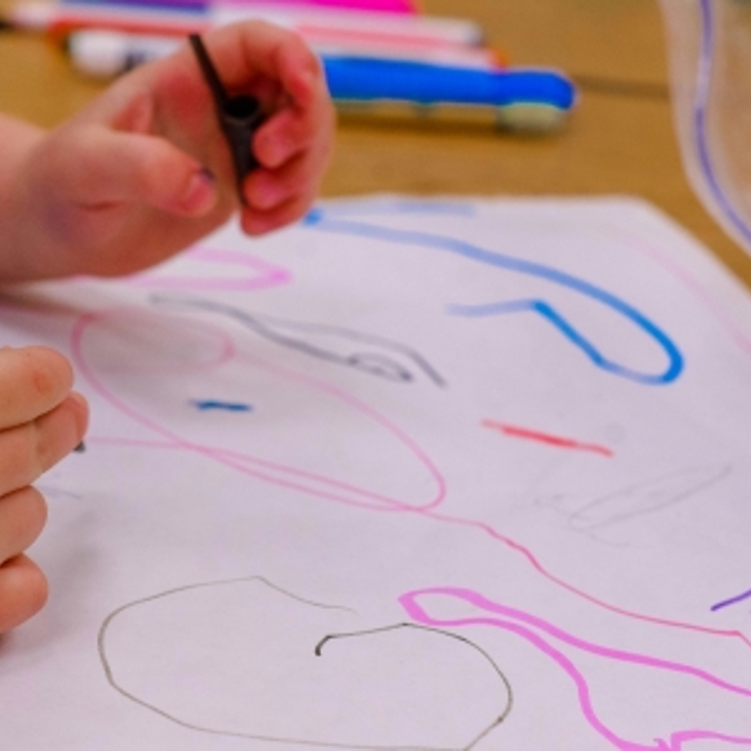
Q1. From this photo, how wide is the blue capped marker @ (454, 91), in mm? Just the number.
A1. 18

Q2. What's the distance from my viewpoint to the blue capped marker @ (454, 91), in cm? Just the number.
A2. 65.5

